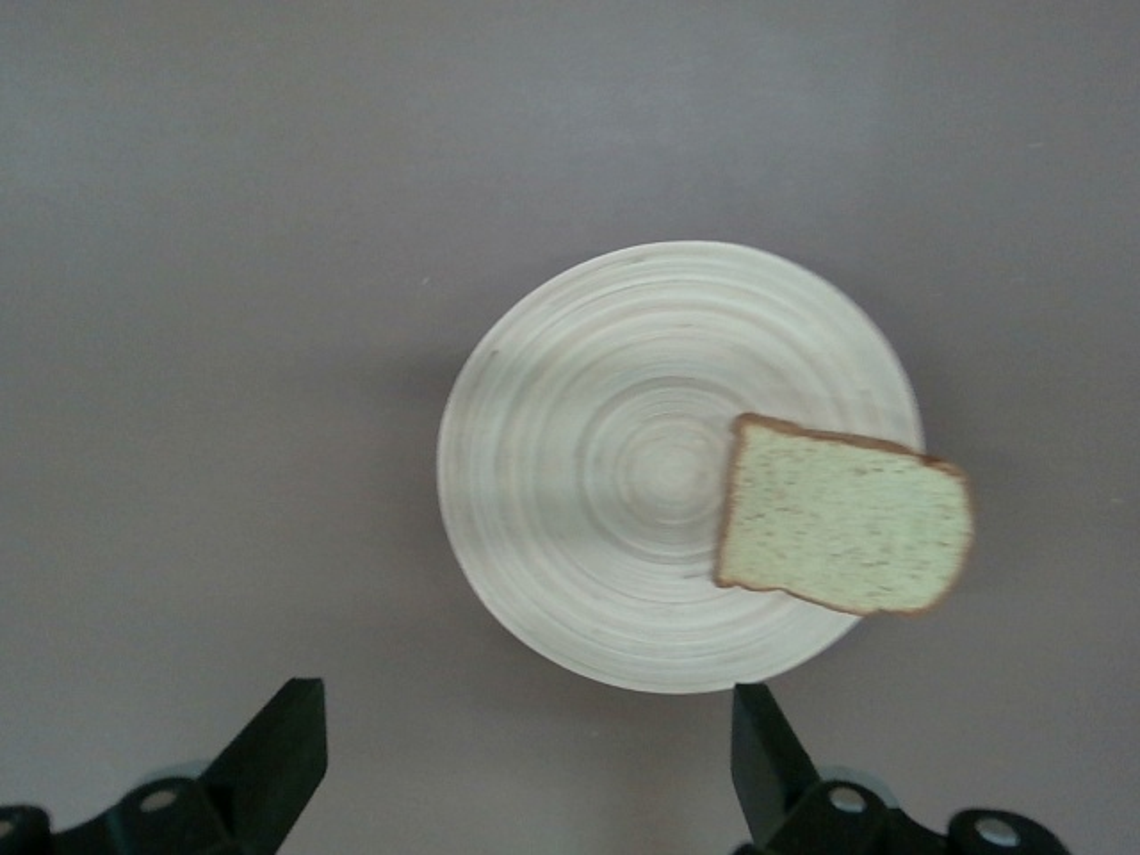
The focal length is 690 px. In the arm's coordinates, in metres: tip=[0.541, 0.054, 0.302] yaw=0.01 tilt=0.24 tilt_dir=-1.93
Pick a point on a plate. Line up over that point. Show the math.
Plate: pixel (592, 410)
Going straight down, the gripper lands at: (597, 394)
Error right in the picture ≈ -0.004 m
Error up in the picture ≈ -0.011 m
Picture right, in the arm's axes = (cos(yaw), sin(yaw)) = (cos(0.01), sin(0.01)) = (1.000, 0.010)
Picture up, in the arm's axes = (-sin(yaw), cos(yaw)) = (-0.010, 1.000)
Move = error right × picture right + error up × picture up = -0.004 × (1.000, 0.010) + (-0.011) × (-0.010, 1.000) = (-0.004, -0.011) m
Target = tip + move = (0.541, 0.054) + (-0.004, -0.011) = (0.537, 0.043) m
Length of the move = √((-0.004)² + (-0.011)²) = 0.012 m
Lined up to begin with (within 0.02 m)? 0.012 < 0.02, so yes
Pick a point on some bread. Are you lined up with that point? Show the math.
Bread: pixel (852, 524)
Going straight down, the gripper lands at: (597, 394)
Error right in the picture ≈ 0.155 m
Error up in the picture ≈ -0.072 m
Picture right, in the arm's axes = (cos(yaw), sin(yaw)) = (cos(0.01), sin(0.01)) = (1.000, 0.010)
Picture up, in the arm's axes = (-sin(yaw), cos(yaw)) = (-0.010, 1.000)
Move = error right × picture right + error up × picture up = 0.155 × (1.000, 0.010) + (-0.072) × (-0.010, 1.000) = (0.156, -0.070) m
Target = tip + move = (0.541, 0.054) + (0.156, -0.070) = (0.697, -0.016) m
Length of the move = √(0.156² + (-0.070)²) = 0.171 m
Lined up (within 0.02 m)? 0.171 ≥ 0.02, so no
